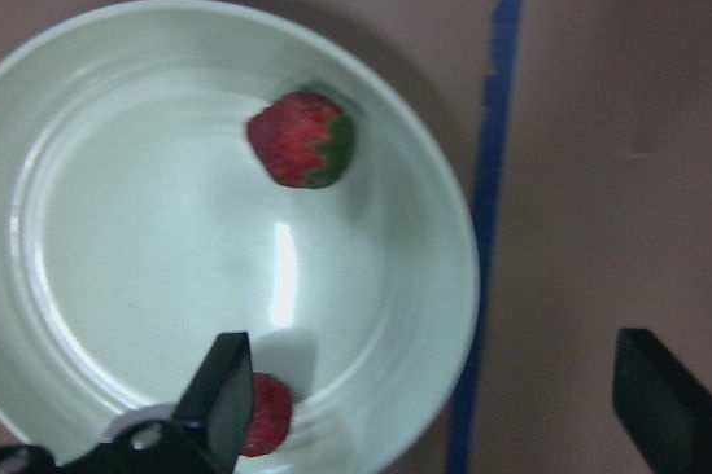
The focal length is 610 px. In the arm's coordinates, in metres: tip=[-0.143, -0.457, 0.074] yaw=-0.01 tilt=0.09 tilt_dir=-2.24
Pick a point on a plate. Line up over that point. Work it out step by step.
Plate: pixel (131, 233)
Where the gripper would land: (432, 270)
Error right in the picture ≈ -0.111 m
Error up in the picture ≈ 0.010 m
Picture right, in the arm's axes = (cos(yaw), sin(yaw)) = (cos(-0.01), sin(-0.01)) = (1.000, -0.010)
Picture up, in the arm's axes = (-sin(yaw), cos(yaw)) = (0.010, 1.000)
Move = error right · picture right + error up · picture up = -0.111 · (1.000, -0.010) + 0.010 · (0.010, 1.000) = (-0.111, 0.011) m
New position = tip + move = (-0.143, -0.457) + (-0.111, 0.011) = (-0.254, -0.446) m
Distance to move = √((-0.111)² + 0.011²) = 0.112 m
Lined up already (within 0.02 m)? 0.112 ≥ 0.02, so no
